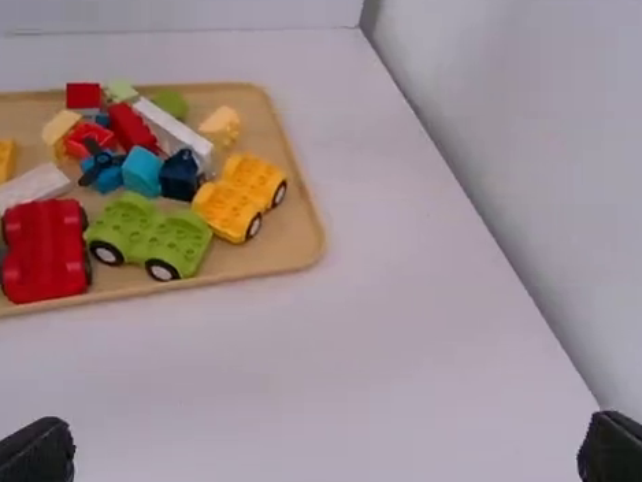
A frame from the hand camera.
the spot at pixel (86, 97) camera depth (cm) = 54.1
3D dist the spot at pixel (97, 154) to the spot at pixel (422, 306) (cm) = 32.6
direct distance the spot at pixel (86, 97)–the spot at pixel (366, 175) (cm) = 29.5
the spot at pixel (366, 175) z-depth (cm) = 57.7
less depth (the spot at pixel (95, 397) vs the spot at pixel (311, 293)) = spot at pixel (95, 397)
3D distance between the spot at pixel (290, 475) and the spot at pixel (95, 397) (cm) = 14.9
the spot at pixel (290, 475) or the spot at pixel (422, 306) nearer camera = spot at pixel (290, 475)
